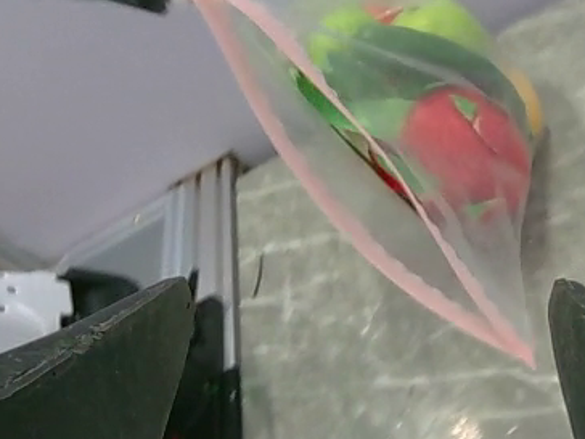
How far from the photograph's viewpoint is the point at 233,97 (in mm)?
698

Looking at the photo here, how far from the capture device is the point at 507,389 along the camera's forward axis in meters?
0.400

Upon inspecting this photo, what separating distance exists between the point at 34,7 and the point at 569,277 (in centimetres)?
52.6

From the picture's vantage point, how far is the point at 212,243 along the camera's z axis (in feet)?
2.209

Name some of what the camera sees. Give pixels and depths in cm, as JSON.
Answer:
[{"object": "zip-top bag", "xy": [410, 147], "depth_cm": 37.7}]

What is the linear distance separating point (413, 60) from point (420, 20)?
49 mm

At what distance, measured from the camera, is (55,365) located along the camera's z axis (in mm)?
98

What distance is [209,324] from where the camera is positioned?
0.595m

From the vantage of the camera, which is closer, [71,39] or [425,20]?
[425,20]

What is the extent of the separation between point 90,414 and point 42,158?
0.679m

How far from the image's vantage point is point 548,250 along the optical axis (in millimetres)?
438

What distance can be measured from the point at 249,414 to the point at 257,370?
3.7 cm

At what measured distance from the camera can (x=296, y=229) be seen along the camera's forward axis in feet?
2.016

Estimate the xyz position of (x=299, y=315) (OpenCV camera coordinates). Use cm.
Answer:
(0.7, 8.2, 54.7)

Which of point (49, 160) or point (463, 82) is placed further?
point (49, 160)

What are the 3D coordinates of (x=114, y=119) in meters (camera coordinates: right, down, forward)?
(-0.186, -0.107, 0.708)

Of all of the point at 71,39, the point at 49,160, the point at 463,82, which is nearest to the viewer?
the point at 463,82

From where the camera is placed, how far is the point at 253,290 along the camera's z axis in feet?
1.966
